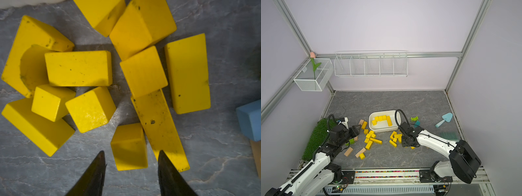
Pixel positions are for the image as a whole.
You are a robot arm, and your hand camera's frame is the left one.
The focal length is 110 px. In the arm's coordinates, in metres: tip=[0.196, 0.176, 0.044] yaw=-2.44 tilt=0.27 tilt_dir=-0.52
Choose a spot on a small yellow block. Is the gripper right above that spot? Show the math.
Small yellow block: pixel (129, 147)
Going straight down, the gripper lands at: (131, 153)
Gap right in the image: about -0.001 m
Gap up in the image: about 0.006 m
Image right, in the arm's axes = (cos(yaw), sin(yaw)) = (cos(-2.44), sin(-2.44)) = (-0.764, -0.645)
Image up, in the arm's axes = (-sin(yaw), cos(yaw)) = (0.645, -0.764)
Move = gap right * image right + gap up * image up = -0.001 * (-0.764, -0.645) + 0.006 * (0.645, -0.764) = (0.005, -0.004) m
Goal = tip + move = (0.196, 0.176) + (0.005, -0.004) = (0.201, 0.172) m
Distance to move = sqrt(0.005^2 + (-0.004)^2) = 0.006 m
Lined up (within 0.02 m)? 0.006 < 0.02, so yes
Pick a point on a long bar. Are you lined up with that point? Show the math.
Long bar: pixel (159, 125)
Going straight down, the gripper lands at: (131, 153)
Gap right in the image: about 0.027 m
Gap up in the image: about 0.021 m
Image right, in the arm's axes = (cos(yaw), sin(yaw)) = (cos(-2.44), sin(-2.44)) = (-0.764, -0.645)
Image up, in the arm's axes = (-sin(yaw), cos(yaw)) = (0.645, -0.764)
Move = gap right * image right + gap up * image up = 0.027 * (-0.764, -0.645) + 0.021 * (0.645, -0.764) = (-0.007, -0.033) m
Goal = tip + move = (0.196, 0.176) + (-0.007, -0.033) = (0.189, 0.143) m
Distance to move = sqrt((-0.007)^2 + (-0.033)^2) = 0.034 m
Lined up (within 0.02 m)? 0.034 >= 0.02, so no
